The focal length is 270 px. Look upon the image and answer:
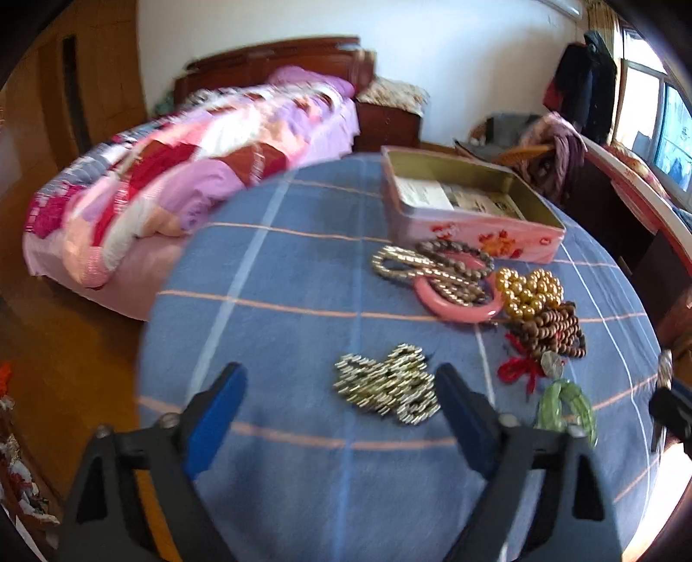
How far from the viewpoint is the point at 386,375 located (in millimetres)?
148

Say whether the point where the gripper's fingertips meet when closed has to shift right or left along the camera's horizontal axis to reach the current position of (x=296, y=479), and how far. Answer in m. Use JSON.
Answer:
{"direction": "left", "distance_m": 0.021}

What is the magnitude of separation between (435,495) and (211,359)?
5.98 inches

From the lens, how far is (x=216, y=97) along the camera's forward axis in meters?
1.471

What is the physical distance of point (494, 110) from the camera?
5.356 ft

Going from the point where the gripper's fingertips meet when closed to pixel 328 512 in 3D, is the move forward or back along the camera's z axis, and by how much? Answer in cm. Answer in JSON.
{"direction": "back", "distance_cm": 3.5}

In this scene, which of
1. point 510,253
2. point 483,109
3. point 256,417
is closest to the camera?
point 256,417

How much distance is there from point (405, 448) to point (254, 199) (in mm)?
271

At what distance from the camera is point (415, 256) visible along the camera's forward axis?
0.198 metres

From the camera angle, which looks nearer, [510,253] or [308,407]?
[308,407]

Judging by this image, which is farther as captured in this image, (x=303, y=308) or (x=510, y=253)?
(x=510, y=253)

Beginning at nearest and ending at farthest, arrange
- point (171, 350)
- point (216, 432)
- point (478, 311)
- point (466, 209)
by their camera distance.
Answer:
1. point (216, 432)
2. point (171, 350)
3. point (478, 311)
4. point (466, 209)

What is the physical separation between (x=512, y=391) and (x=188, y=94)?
3.045m

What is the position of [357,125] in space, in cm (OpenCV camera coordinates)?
(15.1, -131.2, 174.7)

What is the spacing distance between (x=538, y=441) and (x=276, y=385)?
132 mm

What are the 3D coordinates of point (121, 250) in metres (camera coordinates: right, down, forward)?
(-0.521, -0.107, 0.474)

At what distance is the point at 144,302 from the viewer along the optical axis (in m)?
0.622

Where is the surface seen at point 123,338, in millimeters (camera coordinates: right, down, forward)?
(-858, 175, 794)

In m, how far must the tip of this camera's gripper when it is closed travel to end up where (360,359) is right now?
0.031

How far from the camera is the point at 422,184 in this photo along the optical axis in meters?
0.318

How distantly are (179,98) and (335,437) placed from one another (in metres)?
3.089

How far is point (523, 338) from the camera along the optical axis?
15.8cm

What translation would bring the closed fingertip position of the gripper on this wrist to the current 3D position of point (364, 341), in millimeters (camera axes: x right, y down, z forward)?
(17, -4, 39)

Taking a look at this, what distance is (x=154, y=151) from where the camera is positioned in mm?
571

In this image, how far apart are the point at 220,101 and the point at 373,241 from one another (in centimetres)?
140.0

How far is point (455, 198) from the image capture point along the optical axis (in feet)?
0.990

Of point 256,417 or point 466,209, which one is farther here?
point 466,209
